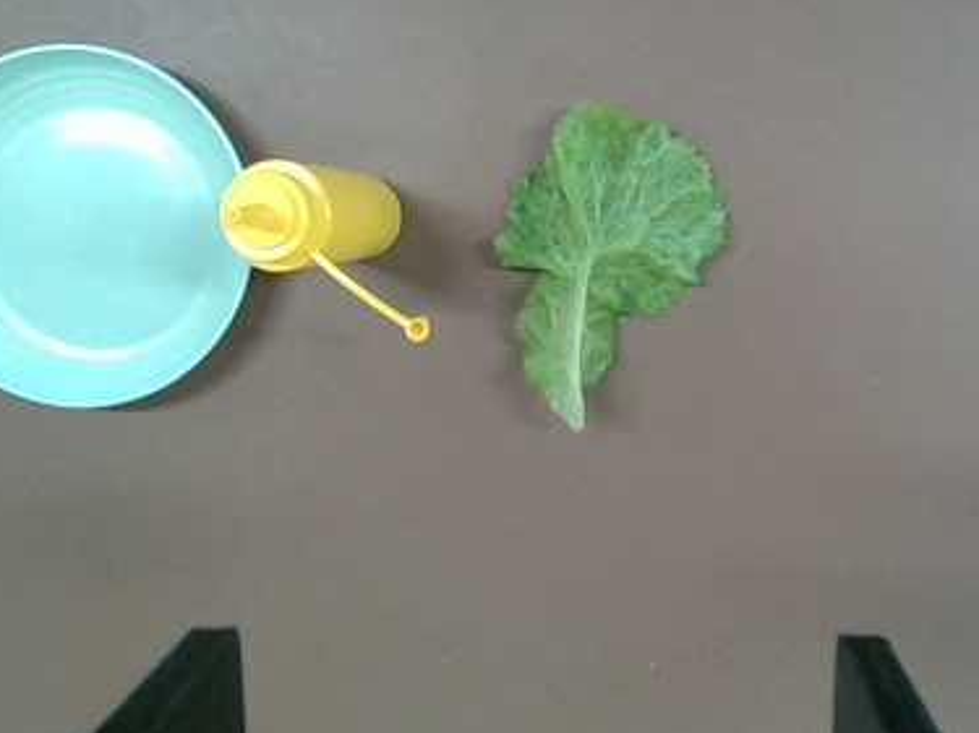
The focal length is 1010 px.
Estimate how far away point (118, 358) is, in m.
0.569
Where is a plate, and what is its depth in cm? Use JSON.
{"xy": [71, 267], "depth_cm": 56.9}
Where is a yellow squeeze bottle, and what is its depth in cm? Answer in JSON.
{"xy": [291, 215], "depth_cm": 41.9}
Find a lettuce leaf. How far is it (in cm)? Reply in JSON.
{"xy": [617, 220], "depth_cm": 55.0}
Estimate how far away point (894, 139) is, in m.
0.564
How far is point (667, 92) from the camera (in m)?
0.564
